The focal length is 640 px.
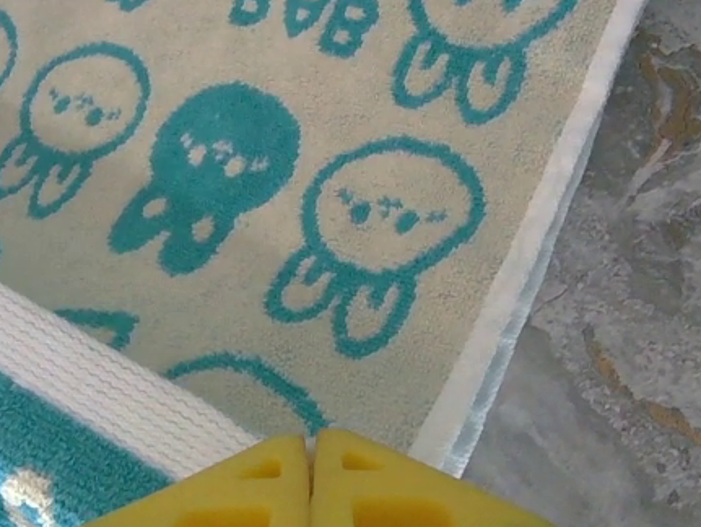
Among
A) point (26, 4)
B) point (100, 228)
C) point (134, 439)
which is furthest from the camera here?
point (26, 4)

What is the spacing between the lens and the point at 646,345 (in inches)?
6.48

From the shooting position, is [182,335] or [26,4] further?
[26,4]

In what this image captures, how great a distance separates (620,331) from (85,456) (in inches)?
5.09

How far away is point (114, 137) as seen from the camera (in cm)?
20.1

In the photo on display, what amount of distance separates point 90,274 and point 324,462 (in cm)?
13.0

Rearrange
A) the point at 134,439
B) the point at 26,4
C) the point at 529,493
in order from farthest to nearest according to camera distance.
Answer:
the point at 26,4
the point at 529,493
the point at 134,439

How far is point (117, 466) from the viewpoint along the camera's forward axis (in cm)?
10.1

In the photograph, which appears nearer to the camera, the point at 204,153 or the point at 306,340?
the point at 306,340

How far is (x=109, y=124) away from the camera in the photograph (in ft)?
0.66

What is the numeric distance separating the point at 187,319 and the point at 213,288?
11 millimetres

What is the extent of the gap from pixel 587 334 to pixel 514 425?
0.03 m

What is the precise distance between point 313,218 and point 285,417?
0.180 feet

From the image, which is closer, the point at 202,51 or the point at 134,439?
the point at 134,439

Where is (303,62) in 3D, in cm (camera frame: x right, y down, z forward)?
(-1.5, -6.3, 19.5)

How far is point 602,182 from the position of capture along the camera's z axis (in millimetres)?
177

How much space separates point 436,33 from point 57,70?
0.432 ft

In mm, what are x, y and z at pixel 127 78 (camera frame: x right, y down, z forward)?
(-75, -62, 207)

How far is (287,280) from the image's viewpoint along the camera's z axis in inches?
6.98

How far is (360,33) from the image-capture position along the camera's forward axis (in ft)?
0.63

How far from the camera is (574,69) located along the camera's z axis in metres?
0.18

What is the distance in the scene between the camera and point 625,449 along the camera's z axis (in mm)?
159

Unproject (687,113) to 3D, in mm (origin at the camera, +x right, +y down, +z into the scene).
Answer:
(92, -41, 178)
